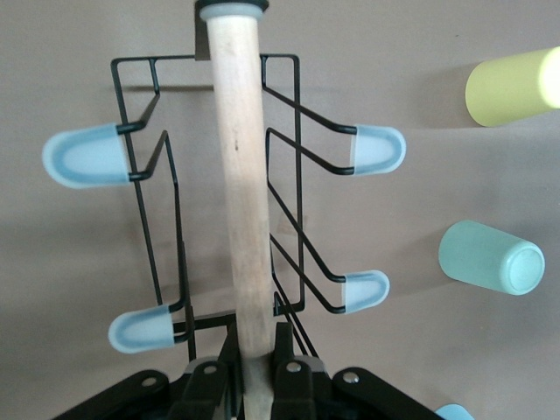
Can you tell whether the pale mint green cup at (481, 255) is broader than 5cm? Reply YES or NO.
YES

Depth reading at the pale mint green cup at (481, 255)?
about 36.1cm

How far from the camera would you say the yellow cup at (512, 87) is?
about 34.2cm

